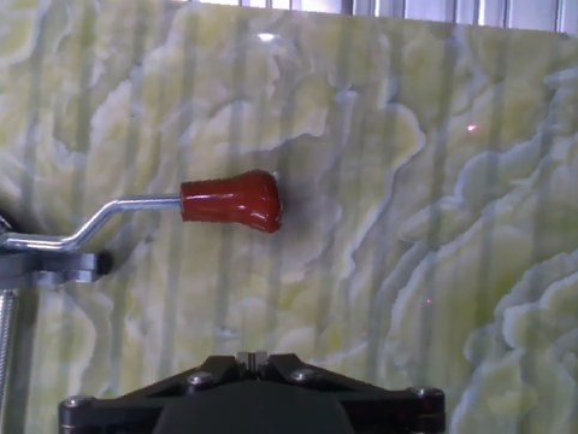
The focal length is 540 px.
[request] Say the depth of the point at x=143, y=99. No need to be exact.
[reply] It's roughly 42 cm from the lens.
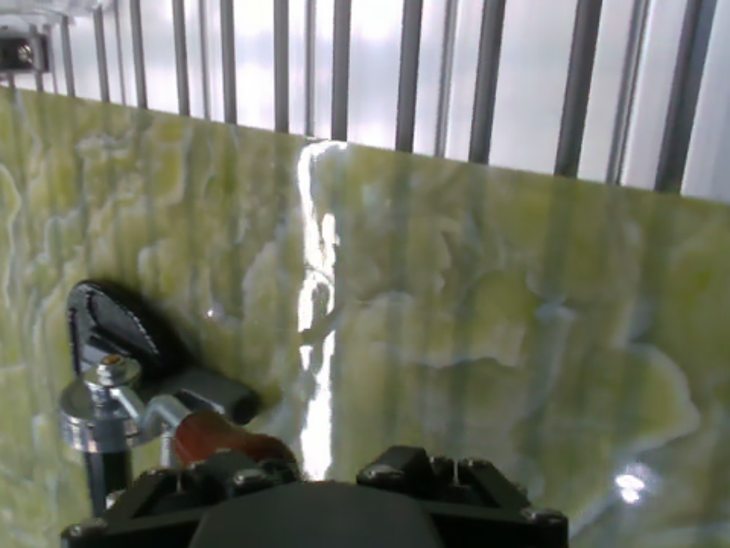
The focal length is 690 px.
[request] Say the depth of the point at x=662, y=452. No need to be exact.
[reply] It's roughly 32 cm from the lens.
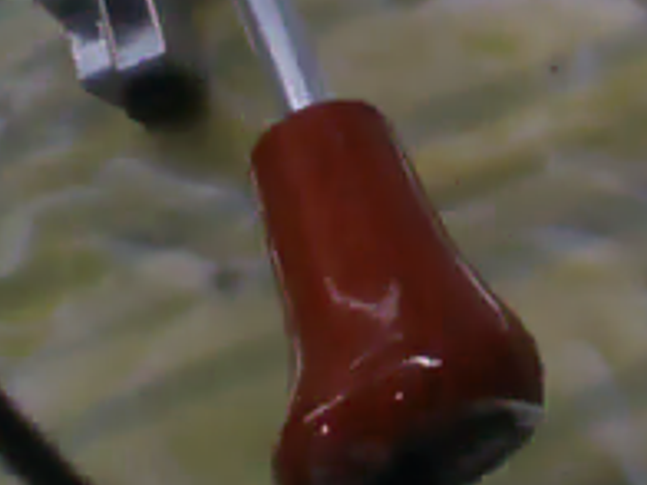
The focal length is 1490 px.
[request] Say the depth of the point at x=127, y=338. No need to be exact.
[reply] It's roughly 38 cm from the lens.
